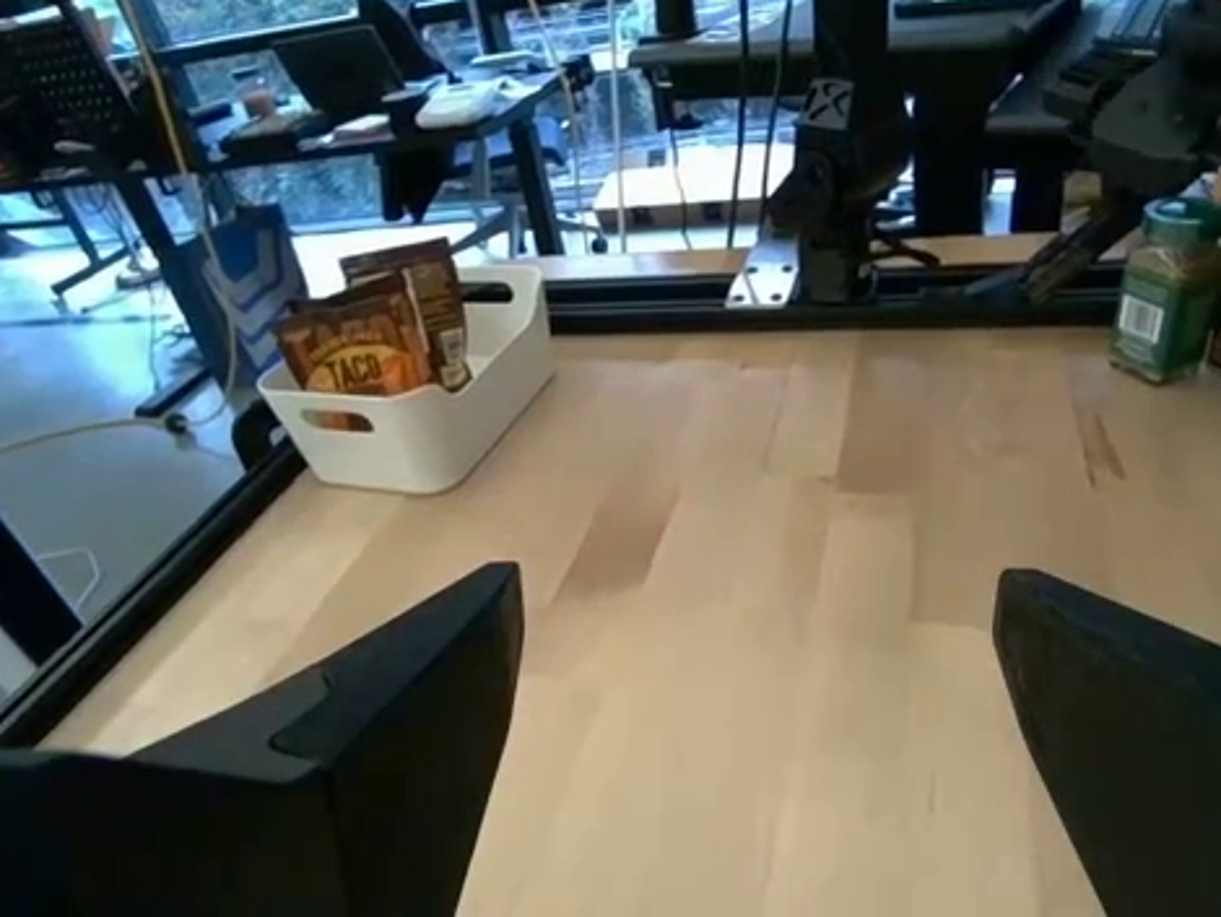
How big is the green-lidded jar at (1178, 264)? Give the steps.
Real span ≈ 11.0 cm
Edge pixels: (1150, 379), (1195, 197)
Apparent span = √((1195 - 1150)² + (379 - 197)²) = 187 px
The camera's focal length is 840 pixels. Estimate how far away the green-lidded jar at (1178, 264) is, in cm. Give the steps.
Distance = focal length × real span / apparent span = 840 × 11.0 / 187 = 49.4 cm
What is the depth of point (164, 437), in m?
2.65
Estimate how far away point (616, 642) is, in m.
0.43
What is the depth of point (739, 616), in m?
0.43
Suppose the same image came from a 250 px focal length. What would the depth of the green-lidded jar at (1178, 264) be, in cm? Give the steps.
Distance = focal length × real span / apparent span = 250 × 11.0 / 187 = 14.7 cm
